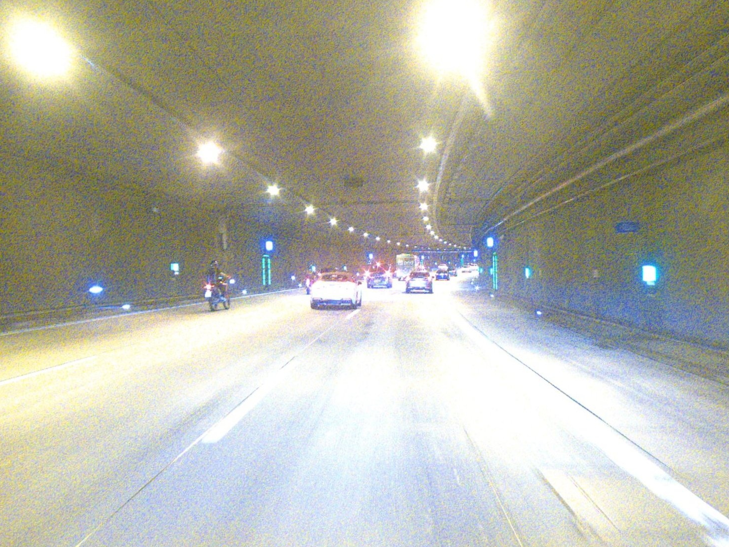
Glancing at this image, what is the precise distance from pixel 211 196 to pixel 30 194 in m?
16.1

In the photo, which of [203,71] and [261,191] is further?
[261,191]

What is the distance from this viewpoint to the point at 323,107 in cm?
1856

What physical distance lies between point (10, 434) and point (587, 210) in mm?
19312

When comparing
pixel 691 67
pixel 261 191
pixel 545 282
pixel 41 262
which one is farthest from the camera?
pixel 261 191

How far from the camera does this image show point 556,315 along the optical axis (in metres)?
25.7

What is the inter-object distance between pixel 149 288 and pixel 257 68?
66.2ft

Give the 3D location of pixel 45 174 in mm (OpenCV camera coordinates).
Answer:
(-9445, -2792, 24266)

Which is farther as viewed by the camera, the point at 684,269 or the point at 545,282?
the point at 545,282

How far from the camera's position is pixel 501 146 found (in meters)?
25.2

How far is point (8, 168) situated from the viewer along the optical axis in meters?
22.0

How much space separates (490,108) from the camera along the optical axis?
58.9 ft

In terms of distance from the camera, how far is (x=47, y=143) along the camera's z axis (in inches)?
880

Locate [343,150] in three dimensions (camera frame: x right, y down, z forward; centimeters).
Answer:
(-64, -368, 2520)

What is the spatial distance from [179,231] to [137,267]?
5.93m

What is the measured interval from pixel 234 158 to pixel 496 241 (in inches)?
1240

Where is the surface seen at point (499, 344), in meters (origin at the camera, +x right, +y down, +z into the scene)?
(2.84, 1.42, 16.76)

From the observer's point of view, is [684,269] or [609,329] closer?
[684,269]

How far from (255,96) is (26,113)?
5.55m

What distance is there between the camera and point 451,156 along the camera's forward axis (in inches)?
1070

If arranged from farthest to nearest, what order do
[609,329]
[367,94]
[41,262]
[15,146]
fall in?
[41,262], [15,146], [609,329], [367,94]

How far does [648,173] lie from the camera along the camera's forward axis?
1765 cm

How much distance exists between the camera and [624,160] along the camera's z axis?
19.5 m
